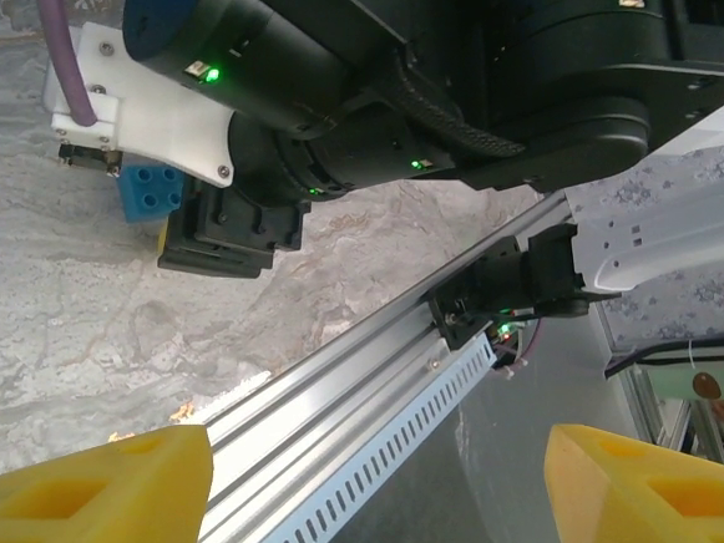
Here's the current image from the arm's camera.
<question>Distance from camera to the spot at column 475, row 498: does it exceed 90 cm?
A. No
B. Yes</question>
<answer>A</answer>
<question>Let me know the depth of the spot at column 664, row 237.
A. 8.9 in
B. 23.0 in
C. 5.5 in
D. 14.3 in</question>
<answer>D</answer>
